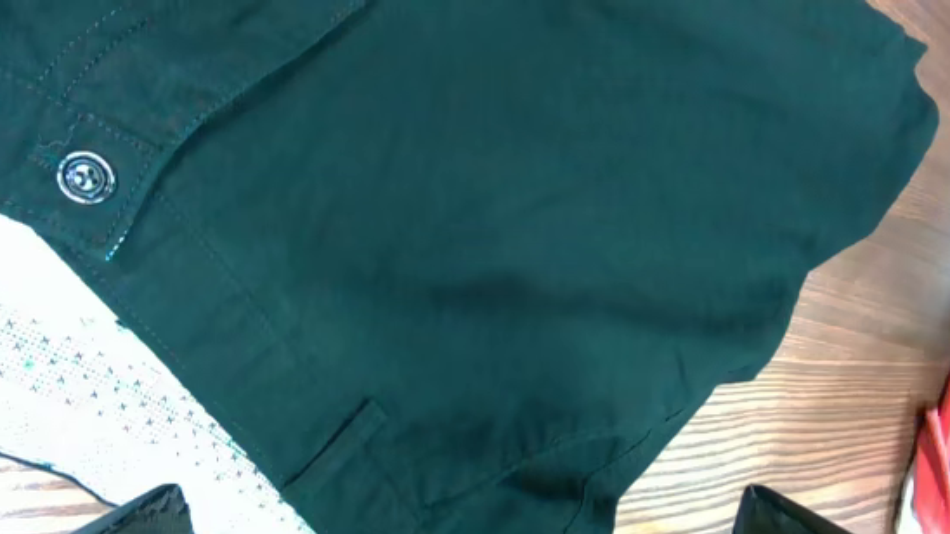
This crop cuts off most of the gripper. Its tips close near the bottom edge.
quick check: the small metal snap at (x=87, y=175) left or right of the tool tip
Left
by how far is the small metal snap at (x=87, y=175) above or below the gripper axis in the wrist cam image
Up by 1.3 in
Determine whether the black garment at (x=463, y=226) is within 3.8 in of the end-effector fingertips. Return a boolean.
False
